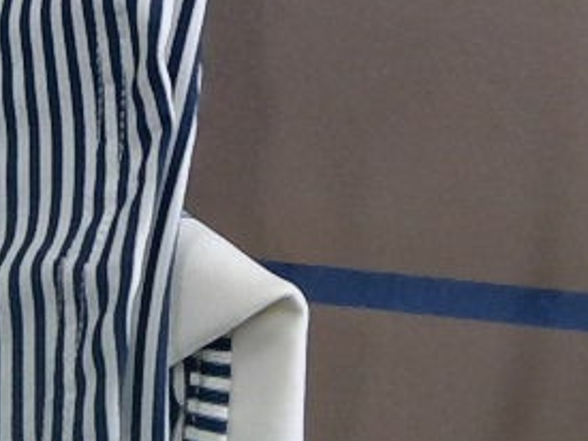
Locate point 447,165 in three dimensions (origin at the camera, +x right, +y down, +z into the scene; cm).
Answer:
(3.9, -1.4, 25.9)

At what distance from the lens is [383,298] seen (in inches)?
10.19

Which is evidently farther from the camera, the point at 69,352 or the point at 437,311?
the point at 437,311

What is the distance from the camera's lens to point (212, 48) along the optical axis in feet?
0.830

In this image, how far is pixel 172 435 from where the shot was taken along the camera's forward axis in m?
0.247

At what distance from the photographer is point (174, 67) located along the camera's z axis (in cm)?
23.9

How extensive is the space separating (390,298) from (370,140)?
4.1cm

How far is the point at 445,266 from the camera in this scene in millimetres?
259

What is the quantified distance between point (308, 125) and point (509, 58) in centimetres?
5.5

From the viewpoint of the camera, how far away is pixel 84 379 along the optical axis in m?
0.239

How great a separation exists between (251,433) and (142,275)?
0.048m

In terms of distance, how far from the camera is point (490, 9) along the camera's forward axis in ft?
0.846

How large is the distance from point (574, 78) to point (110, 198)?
0.402 feet

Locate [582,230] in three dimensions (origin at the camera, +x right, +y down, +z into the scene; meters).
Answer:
(0.073, 0.002, 0.261)

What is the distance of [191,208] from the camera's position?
0.837 ft

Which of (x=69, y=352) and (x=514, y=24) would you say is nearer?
(x=69, y=352)

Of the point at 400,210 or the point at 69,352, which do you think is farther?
the point at 400,210

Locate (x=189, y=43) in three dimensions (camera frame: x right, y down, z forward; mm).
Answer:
(-26, -43, 239)

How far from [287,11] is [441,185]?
6.0 centimetres

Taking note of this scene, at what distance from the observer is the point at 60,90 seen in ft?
0.790
